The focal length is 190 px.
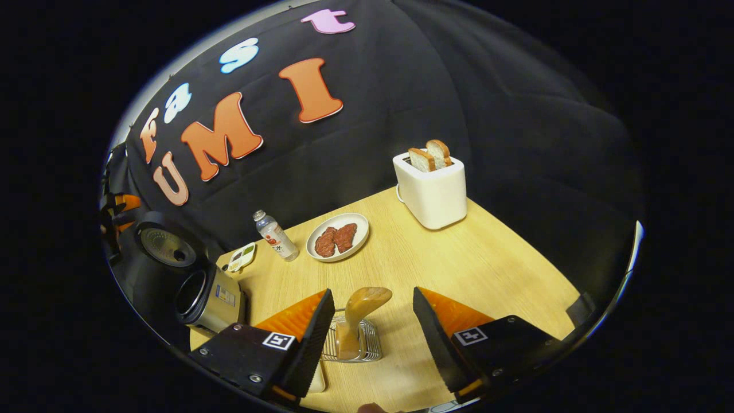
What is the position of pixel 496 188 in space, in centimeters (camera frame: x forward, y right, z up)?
(60.4, 51.3, 10.1)

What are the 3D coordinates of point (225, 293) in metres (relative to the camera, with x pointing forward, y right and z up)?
(0.304, -0.352, -0.231)

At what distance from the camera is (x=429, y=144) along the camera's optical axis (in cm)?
38.3

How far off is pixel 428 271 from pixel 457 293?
83 millimetres

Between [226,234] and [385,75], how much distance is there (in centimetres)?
104.0

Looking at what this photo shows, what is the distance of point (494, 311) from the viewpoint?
0.20 metres

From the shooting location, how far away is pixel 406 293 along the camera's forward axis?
0.982 ft

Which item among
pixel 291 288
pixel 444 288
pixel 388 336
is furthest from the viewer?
pixel 291 288

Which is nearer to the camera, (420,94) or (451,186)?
(451,186)

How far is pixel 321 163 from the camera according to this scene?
63.1cm

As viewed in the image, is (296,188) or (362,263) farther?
(296,188)

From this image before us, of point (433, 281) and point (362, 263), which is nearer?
point (433, 281)

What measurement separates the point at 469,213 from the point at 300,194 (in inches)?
23.26

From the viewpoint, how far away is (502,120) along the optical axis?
1.367 feet

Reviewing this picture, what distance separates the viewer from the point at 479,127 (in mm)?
530

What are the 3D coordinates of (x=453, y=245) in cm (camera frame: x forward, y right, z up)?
(35.8, 18.2, -8.4)

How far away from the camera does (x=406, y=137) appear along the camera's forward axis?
2.043 feet

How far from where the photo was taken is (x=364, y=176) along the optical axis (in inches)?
27.06

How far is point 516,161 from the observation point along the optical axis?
455 mm

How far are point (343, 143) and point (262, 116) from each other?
0.33m

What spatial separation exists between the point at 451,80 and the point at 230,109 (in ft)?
2.77

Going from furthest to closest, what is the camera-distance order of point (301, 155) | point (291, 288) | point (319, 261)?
point (301, 155) → point (319, 261) → point (291, 288)

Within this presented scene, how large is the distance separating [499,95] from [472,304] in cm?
65.0
